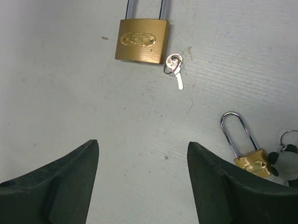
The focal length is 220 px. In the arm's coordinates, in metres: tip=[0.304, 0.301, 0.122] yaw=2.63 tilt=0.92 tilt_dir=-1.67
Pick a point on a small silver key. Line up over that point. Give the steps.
Small silver key: pixel (176, 69)
Going straight down, the gripper lands at: (190, 129)
Offset right in the image: about -0.018 m
Offset up in the image: about 0.070 m
Image right, in the arm's axes = (cos(yaw), sin(yaw)) = (cos(2.63), sin(2.63)) = (-0.872, 0.490)
Image up, in the arm's axes = (-sin(yaw), cos(yaw)) = (-0.490, -0.872)
Move = offset right * image right + offset up * image up = -0.018 * (-0.872, 0.490) + 0.070 * (-0.490, -0.872) = (-0.019, -0.070) m
Target = tip + move = (0.304, 0.301) + (-0.019, -0.070) = (0.285, 0.231) m
Length of the move = sqrt((-0.019)^2 + (-0.070)^2) = 0.073 m
Already lined up (within 0.02 m)? 0.073 >= 0.02, so no
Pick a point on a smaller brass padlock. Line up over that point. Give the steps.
Smaller brass padlock: pixel (250, 161)
Going straight down, the gripper lands at: (190, 129)
Offset right in the image: about 0.065 m
Offset up in the image: about -0.028 m
Image right, in the arm's axes = (cos(yaw), sin(yaw)) = (cos(2.63), sin(2.63)) = (-0.872, 0.490)
Image up, in the arm's axes = (-sin(yaw), cos(yaw)) = (-0.490, -0.872)
Move = offset right * image right + offset up * image up = 0.065 * (-0.872, 0.490) + (-0.028) * (-0.490, -0.872) = (-0.043, 0.056) m
Target = tip + move = (0.304, 0.301) + (-0.043, 0.056) = (0.261, 0.357) m
Length of the move = sqrt((-0.043)^2 + 0.056^2) = 0.071 m
Already lined up (within 0.02 m)? 0.071 >= 0.02, so no
